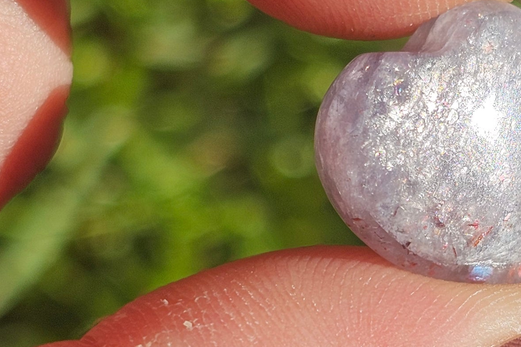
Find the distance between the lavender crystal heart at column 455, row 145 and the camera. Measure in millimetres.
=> Approx. 89 millimetres
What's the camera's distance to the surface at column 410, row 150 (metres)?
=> Approx. 0.089 metres
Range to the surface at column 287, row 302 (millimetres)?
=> Approx. 90 millimetres
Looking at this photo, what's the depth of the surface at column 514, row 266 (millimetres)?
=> Approx. 94 millimetres
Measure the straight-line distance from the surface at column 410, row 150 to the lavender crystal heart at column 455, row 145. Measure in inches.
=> Approx. 0.1 inches
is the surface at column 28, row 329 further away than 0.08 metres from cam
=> Yes
